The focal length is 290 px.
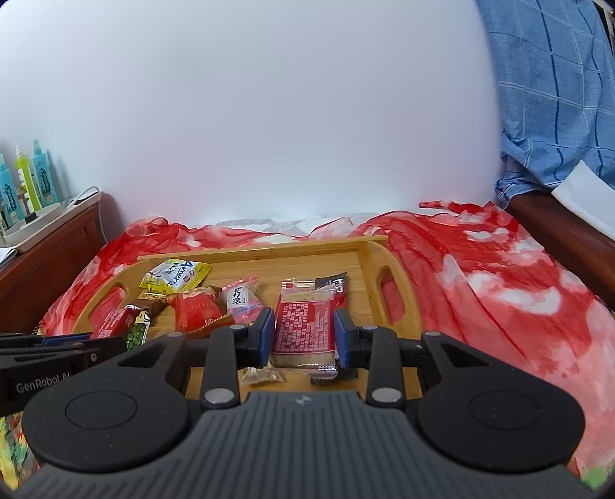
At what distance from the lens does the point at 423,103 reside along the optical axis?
19.57 inches

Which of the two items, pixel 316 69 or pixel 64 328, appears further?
pixel 316 69

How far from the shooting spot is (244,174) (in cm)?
59.0

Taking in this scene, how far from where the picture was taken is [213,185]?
0.604 m

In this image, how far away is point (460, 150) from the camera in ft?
1.756

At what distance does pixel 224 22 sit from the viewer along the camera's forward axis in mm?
434

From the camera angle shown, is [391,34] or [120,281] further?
[391,34]

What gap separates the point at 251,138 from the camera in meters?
0.554

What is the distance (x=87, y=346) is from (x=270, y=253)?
0.283 meters

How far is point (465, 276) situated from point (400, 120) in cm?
37.0

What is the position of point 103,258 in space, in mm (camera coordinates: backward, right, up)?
(-510, -435, -29)

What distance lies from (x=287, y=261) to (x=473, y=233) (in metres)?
0.319

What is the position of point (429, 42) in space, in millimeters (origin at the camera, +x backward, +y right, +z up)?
(-431, 252, 410)

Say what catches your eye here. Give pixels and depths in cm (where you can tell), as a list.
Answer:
- red patterned cloth [499,276]: 30.1 cm
- flat red-and-clear biscuit packet [303,329]
- tray [261,245]

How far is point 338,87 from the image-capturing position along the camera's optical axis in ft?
1.634

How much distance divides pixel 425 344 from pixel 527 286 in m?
0.310

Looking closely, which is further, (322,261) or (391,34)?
(391,34)

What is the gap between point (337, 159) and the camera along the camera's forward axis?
567 mm
